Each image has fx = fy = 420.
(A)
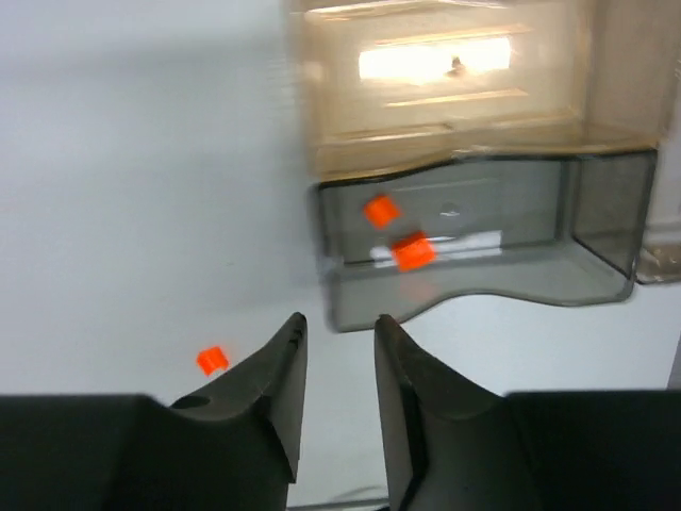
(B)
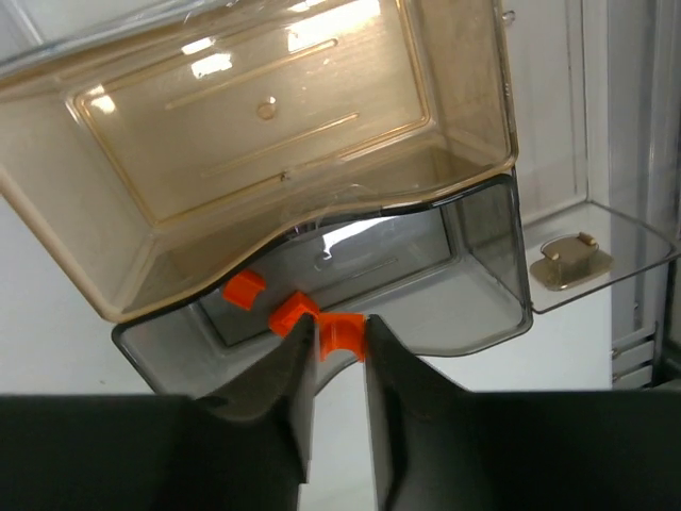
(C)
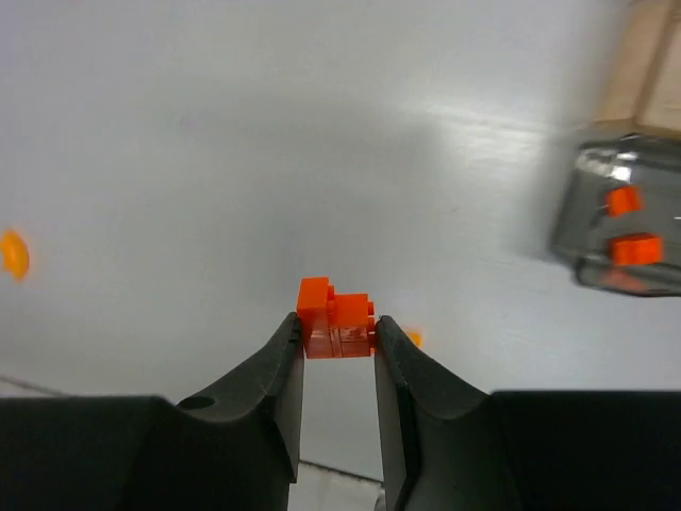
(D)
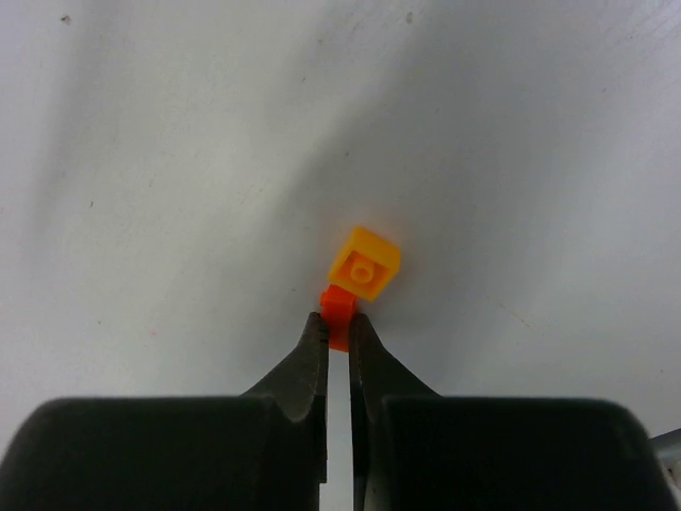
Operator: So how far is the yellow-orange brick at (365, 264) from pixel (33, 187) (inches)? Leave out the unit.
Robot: 4.6
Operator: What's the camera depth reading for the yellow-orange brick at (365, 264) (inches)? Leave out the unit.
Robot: 4.9
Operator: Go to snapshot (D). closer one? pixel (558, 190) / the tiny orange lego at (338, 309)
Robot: pixel (558, 190)
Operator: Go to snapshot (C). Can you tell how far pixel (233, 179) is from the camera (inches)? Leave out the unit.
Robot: 11.9
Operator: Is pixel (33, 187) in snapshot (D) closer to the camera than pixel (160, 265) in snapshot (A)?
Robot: yep
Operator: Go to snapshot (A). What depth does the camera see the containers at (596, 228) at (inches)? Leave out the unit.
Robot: 9.4
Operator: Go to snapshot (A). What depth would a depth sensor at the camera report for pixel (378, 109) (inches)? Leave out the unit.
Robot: 9.2
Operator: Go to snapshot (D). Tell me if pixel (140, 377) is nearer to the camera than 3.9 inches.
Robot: nope
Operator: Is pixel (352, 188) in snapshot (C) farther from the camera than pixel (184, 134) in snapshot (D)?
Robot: yep
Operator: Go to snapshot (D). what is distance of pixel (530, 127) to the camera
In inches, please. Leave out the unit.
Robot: 4.0
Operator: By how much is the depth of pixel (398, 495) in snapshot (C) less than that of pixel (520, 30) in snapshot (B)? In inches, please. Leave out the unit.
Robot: 4.3
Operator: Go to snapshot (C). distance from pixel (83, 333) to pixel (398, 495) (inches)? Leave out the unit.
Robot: 14.5
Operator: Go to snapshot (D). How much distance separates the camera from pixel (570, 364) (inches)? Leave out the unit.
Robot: 5.7
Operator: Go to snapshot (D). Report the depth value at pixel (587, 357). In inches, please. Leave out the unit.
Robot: 5.6
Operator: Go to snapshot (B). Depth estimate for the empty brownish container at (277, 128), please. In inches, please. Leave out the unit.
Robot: 7.5
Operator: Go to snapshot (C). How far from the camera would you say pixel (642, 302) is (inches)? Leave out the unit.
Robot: 11.0
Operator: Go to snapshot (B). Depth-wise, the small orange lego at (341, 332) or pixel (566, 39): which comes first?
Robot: small orange lego at (341, 332)
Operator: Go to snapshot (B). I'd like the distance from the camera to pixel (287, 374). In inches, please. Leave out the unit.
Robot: 3.7
